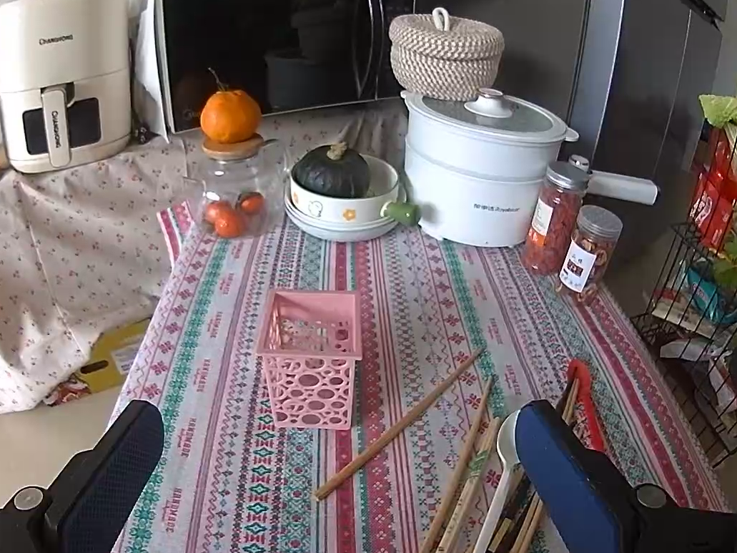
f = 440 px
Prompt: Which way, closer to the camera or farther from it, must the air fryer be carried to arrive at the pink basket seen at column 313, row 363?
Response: closer

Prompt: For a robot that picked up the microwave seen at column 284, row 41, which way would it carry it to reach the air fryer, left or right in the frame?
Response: left

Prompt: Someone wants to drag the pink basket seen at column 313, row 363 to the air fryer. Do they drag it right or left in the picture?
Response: left

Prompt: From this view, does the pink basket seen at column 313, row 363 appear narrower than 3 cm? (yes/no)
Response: No.

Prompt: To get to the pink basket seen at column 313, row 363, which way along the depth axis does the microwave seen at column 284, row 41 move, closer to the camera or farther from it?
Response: closer

